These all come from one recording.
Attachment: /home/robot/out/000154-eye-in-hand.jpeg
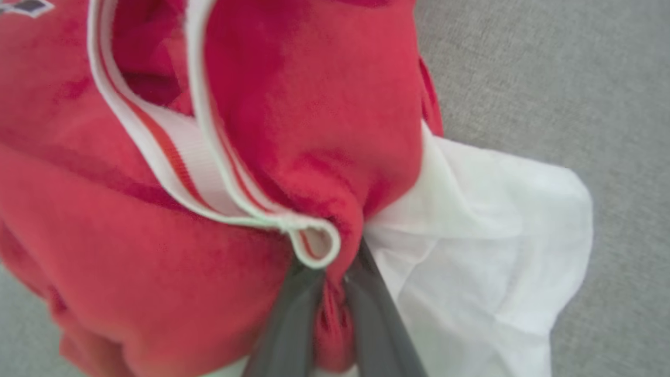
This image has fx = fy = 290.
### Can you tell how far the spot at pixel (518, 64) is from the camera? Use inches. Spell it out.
Five inches.

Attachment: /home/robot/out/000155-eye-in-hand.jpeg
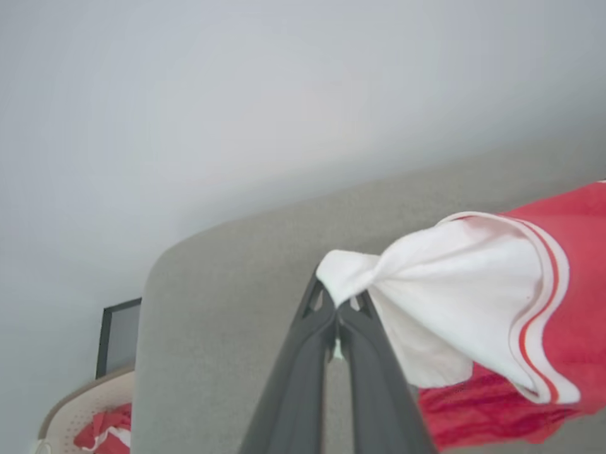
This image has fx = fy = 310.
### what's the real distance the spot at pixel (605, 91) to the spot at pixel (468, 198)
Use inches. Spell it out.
Fourteen inches.

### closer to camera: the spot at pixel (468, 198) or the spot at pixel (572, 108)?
The spot at pixel (468, 198).

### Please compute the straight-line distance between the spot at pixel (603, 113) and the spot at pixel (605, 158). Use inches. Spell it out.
Seven inches.

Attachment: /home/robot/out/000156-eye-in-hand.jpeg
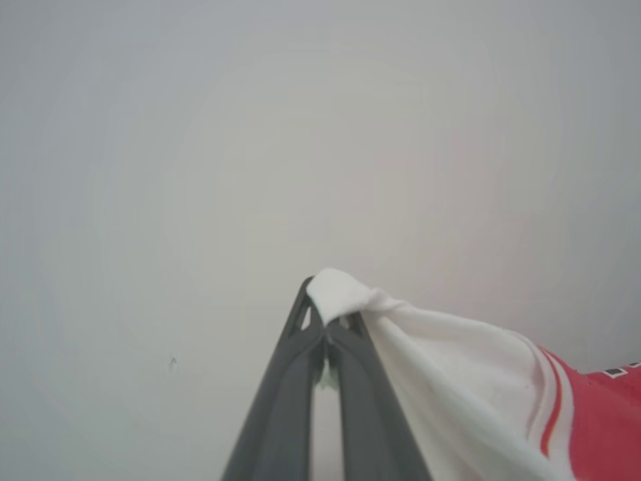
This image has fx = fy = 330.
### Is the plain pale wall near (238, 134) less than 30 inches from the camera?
Yes.

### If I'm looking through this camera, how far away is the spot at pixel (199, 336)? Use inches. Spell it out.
Fourteen inches.

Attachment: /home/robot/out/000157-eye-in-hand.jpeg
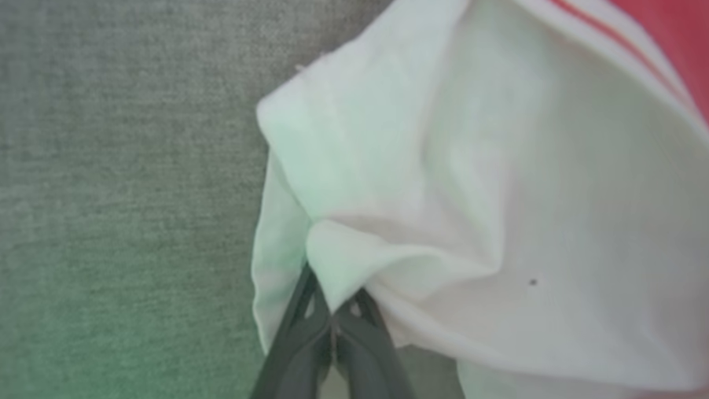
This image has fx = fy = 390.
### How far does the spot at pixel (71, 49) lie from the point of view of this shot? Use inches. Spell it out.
Three inches.

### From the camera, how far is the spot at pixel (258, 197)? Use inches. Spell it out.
Four inches.

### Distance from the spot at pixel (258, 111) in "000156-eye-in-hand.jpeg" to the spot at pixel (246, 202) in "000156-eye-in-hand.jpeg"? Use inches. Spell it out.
Four inches.

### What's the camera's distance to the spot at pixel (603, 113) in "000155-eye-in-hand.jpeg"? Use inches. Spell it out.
Nineteen inches.

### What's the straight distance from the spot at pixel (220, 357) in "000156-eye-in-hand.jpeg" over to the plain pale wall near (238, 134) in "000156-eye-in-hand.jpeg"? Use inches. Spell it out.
Nine inches.

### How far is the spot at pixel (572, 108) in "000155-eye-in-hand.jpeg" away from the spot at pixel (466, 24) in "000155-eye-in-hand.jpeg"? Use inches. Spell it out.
Twelve inches.

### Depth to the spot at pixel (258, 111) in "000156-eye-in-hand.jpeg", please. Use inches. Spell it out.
Fourteen inches.

